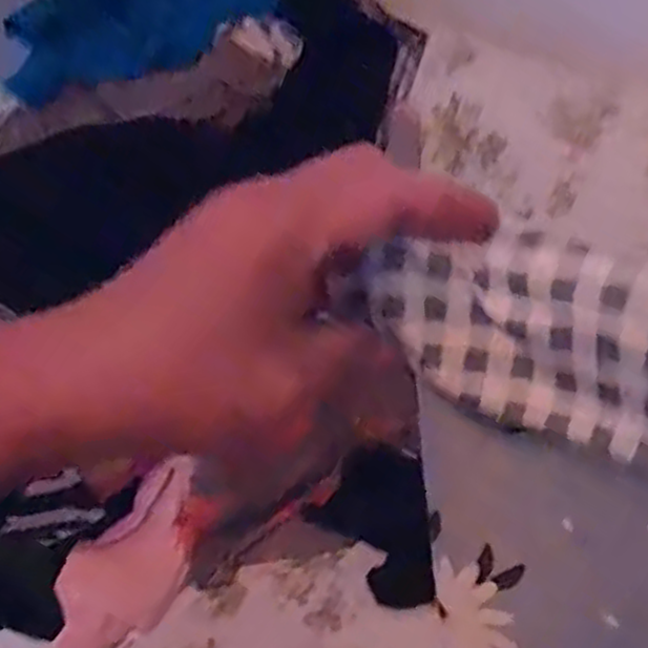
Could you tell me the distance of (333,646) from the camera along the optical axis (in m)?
0.812

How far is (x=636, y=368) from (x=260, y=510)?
2.250 ft

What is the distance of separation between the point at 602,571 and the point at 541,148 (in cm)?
60.3

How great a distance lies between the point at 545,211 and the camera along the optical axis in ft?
2.837

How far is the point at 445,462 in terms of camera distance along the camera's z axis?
0.364 metres

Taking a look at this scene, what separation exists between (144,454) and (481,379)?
0.587 metres

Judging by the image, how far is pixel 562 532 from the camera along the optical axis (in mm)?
352

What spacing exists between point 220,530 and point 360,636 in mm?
195

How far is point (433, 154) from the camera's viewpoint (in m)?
0.923

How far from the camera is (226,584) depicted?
855 millimetres

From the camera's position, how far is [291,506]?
924mm

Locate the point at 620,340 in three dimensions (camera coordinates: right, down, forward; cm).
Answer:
(10.2, 0.7, 28.2)

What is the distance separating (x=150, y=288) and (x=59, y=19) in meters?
0.709

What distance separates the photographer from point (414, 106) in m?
0.938

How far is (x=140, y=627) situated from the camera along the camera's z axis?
31.96 inches

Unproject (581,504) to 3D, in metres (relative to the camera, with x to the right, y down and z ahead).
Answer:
(0.111, 0.078, 0.342)

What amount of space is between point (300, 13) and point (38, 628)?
2.385ft

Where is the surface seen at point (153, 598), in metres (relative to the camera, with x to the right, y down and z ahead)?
(-0.179, 0.288, 0.830)
